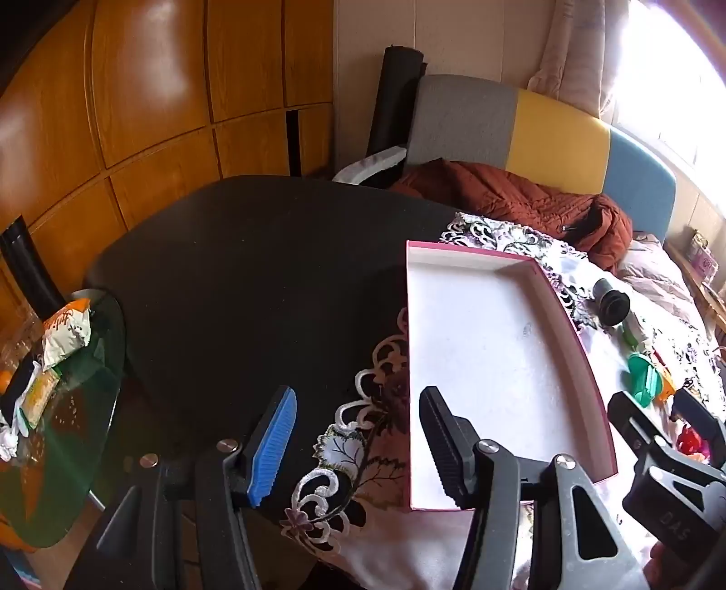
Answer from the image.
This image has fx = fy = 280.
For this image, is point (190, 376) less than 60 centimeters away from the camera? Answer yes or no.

yes

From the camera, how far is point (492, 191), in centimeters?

63.4

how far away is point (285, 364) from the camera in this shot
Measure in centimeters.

24.6

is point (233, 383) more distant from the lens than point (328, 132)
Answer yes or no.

no

